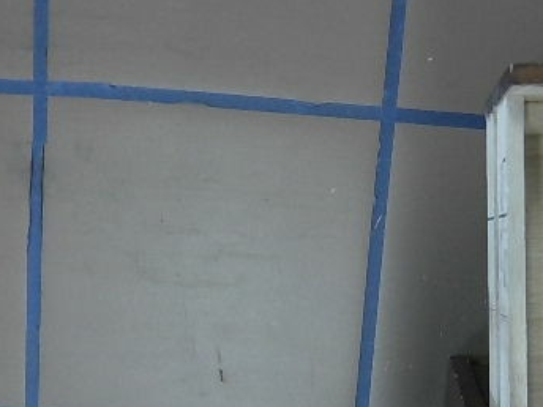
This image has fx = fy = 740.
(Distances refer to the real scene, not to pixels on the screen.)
dist the spot at (389, 234) to the spot at (182, 119)? A rough figure will do. Say it as you would aloud.

Six inches.

camera to the spot at (32, 93) distance pls
A rough figure will do. Say it as you would aloud.

Twenty-one inches.

The spot at (275, 51) from the spot at (32, 93), distance? A rough figure will do. Say it as you would aloud.

Seven inches.

Given 8.3 inches, is the spot at (472, 377) nearer the camera than that?

No.

